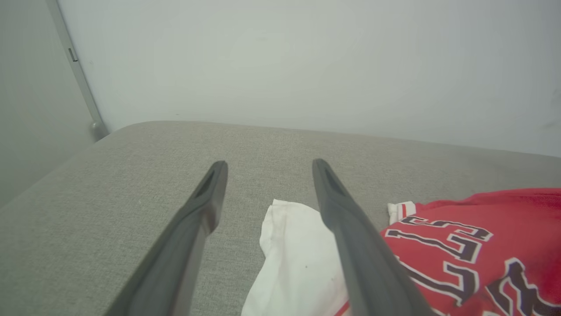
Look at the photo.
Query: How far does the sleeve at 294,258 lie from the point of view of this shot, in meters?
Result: The camera is separated from the sleeve at 294,258 by 0.208 m.
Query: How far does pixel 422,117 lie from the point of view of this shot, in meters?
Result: The camera is separated from pixel 422,117 by 0.612 m.
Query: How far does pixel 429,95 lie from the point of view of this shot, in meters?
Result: The camera is separated from pixel 429,95 by 0.579 m.
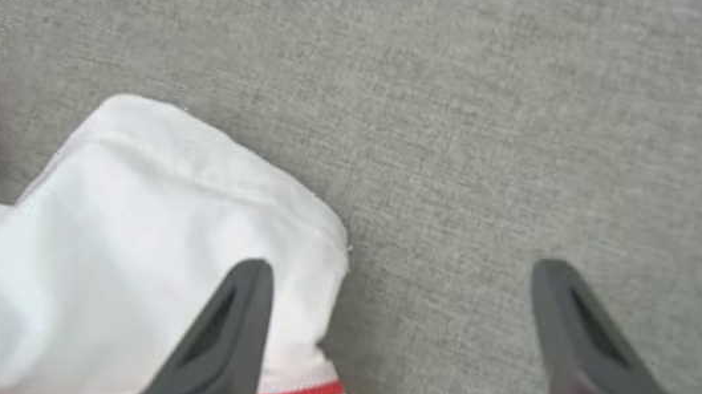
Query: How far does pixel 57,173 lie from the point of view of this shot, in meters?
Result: The camera is separated from pixel 57,173 by 0.154 m.
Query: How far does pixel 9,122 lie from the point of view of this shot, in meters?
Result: The camera is separated from pixel 9,122 by 0.207 m.
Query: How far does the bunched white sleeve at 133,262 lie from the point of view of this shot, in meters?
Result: The camera is separated from the bunched white sleeve at 133,262 by 0.147 m.
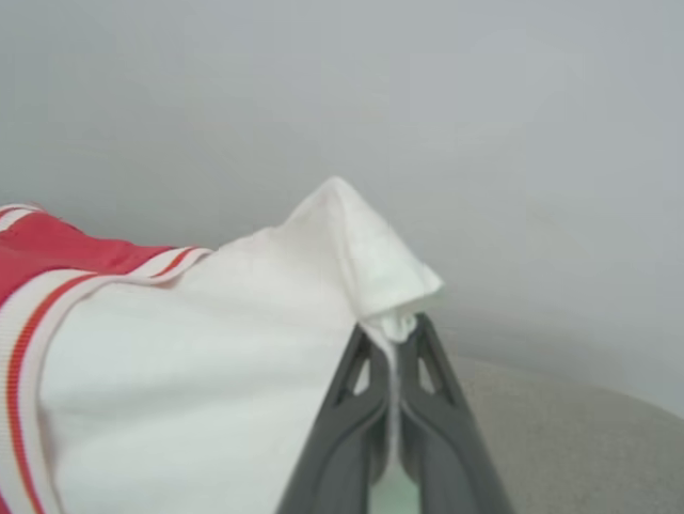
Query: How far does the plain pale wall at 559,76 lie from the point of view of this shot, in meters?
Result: The camera is separated from the plain pale wall at 559,76 by 0.414 m.
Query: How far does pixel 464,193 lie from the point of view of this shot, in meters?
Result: The camera is separated from pixel 464,193 by 0.496 m.
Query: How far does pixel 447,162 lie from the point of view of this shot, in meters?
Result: The camera is separated from pixel 447,162 by 0.479 m.
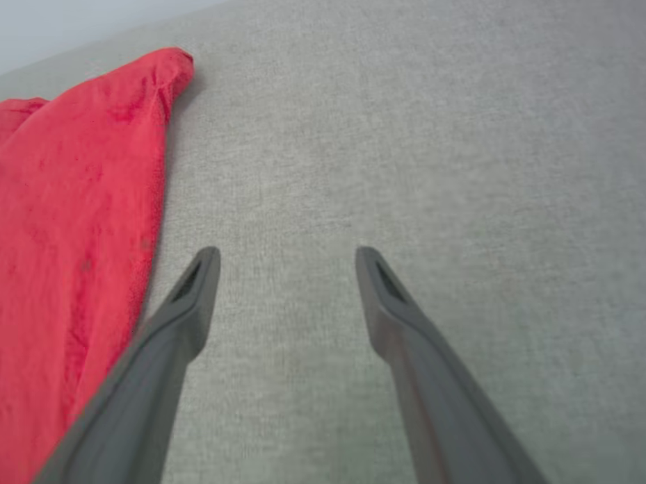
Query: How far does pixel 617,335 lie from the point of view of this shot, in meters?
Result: The camera is separated from pixel 617,335 by 0.145 m.
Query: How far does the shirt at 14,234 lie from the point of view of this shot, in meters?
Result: The camera is separated from the shirt at 14,234 by 0.204 m.
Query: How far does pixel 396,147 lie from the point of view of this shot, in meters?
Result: The camera is separated from pixel 396,147 by 0.191 m.
